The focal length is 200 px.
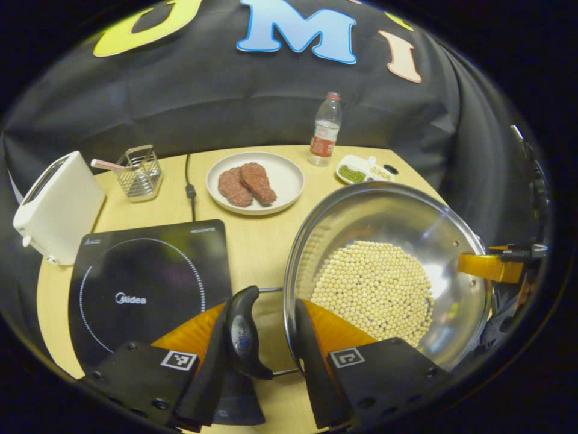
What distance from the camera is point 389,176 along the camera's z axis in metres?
0.490

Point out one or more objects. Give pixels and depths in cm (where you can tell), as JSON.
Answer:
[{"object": "black induction cooktop", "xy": [146, 283], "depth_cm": 18.3}, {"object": "white toaster", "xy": [58, 208]}, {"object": "wire basket", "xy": [139, 172]}, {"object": "water bottle", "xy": [327, 130]}, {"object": "power cord", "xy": [188, 187]}, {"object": "steel pot", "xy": [416, 223], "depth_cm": 23.4}]

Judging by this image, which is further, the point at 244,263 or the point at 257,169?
the point at 257,169

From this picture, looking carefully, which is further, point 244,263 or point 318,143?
point 318,143

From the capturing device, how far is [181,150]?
0.463 metres

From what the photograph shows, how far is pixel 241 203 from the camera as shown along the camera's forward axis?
35.0 centimetres

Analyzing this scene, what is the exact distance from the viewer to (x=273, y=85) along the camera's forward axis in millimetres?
384

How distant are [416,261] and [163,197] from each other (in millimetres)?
494

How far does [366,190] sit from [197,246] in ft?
0.759

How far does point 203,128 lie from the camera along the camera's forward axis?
0.431 metres

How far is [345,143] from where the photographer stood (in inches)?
23.98

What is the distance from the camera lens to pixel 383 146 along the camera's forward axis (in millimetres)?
652

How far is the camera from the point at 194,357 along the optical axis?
5.5 cm

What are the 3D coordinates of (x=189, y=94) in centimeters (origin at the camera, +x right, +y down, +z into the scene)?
(-22.7, -34.8, 33.2)

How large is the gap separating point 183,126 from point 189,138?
47mm

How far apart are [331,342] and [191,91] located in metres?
0.553

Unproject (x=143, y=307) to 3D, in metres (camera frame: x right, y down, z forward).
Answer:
(-0.172, 0.129, 0.159)
